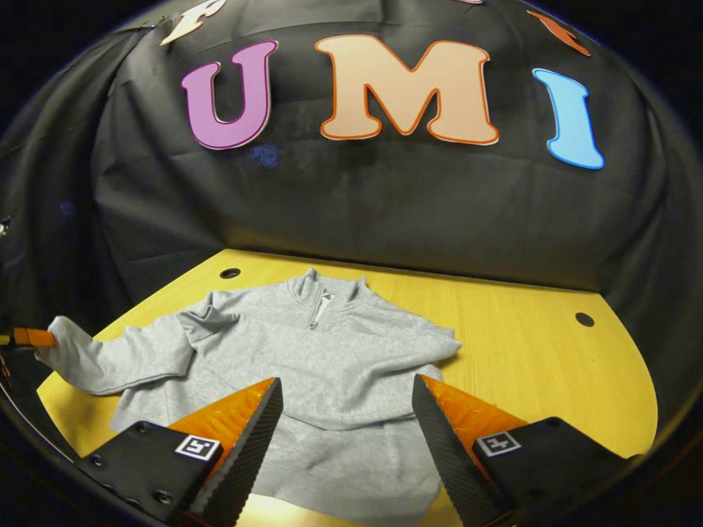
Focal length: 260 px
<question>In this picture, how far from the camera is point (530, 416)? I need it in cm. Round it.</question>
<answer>22 centimetres.</answer>
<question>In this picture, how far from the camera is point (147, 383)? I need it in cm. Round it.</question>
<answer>27 centimetres.</answer>
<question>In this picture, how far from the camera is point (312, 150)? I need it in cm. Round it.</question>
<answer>51 centimetres.</answer>
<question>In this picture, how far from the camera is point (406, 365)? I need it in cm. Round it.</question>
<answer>30 centimetres.</answer>
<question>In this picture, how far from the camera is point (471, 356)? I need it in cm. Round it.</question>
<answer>35 centimetres.</answer>
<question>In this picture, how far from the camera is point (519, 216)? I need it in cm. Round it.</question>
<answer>47 centimetres.</answer>
